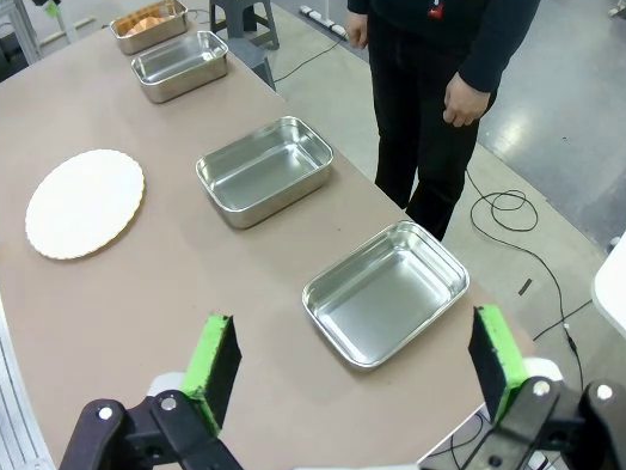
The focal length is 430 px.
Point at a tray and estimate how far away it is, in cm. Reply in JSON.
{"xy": [396, 284], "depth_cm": 56.0}
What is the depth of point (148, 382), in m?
0.465
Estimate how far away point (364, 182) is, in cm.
66.3
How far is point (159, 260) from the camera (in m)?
0.575
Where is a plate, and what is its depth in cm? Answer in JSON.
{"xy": [87, 199], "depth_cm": 63.1}
